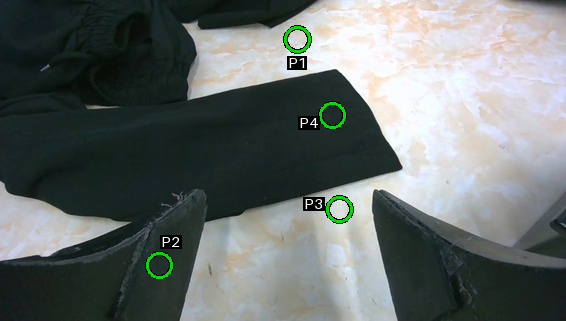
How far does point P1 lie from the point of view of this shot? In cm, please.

The estimated depth of point P1 from the camera is 34.3 cm.

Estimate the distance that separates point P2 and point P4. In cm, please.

The segment joining point P2 and point P4 has a length of 19.7 cm.

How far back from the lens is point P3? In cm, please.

Looking through the camera, point P3 is about 22.2 cm away.

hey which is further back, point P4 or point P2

Of point P4 and point P2, the one sitting further away is point P4.

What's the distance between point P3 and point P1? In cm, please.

Going straight from point P3 to point P1 covers 22.0 cm.

